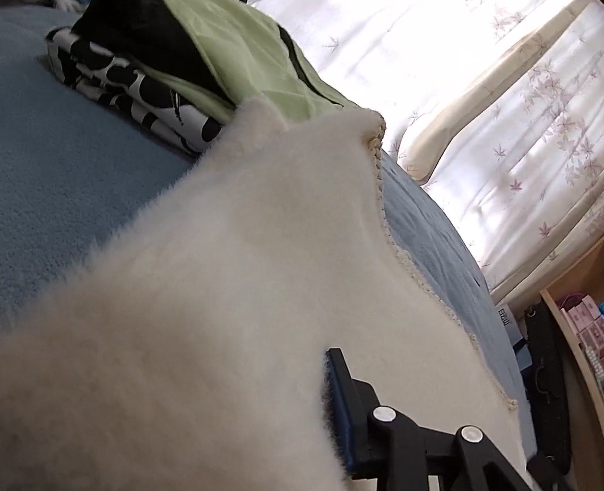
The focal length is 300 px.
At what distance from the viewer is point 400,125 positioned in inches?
40.59

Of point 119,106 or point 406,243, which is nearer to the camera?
point 119,106

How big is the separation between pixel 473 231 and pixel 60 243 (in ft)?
4.691

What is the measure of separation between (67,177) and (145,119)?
0.098 m

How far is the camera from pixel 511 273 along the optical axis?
1112 mm

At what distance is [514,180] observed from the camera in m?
1.072

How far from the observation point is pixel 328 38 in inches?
35.00

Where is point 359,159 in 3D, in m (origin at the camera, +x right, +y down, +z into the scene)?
(0.046, -0.069, 0.227)

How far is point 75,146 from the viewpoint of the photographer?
125mm

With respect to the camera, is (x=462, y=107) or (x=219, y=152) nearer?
(x=219, y=152)

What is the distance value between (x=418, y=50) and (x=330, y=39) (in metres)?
0.327

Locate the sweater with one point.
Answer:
(187, 319)

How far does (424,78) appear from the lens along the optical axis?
0.930 m

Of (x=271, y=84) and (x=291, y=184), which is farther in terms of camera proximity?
(x=271, y=84)

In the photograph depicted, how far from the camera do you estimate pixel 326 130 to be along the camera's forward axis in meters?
0.204

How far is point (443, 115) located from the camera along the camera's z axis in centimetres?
95.6

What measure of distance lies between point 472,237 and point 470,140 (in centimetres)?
45.4

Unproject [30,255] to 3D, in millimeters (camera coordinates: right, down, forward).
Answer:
(-99, -1, 75)
